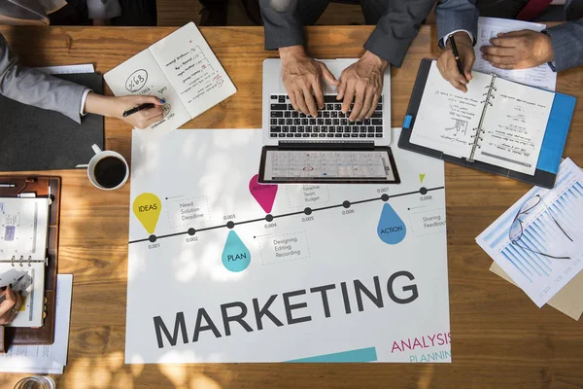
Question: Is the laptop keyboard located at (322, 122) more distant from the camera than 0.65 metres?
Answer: yes

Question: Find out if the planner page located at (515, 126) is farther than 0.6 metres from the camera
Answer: yes

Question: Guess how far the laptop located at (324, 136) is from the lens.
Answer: 1.47 metres

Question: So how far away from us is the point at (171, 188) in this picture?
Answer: 1.47 metres

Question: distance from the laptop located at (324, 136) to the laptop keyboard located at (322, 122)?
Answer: 0.04 metres

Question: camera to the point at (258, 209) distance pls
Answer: 1.47 metres

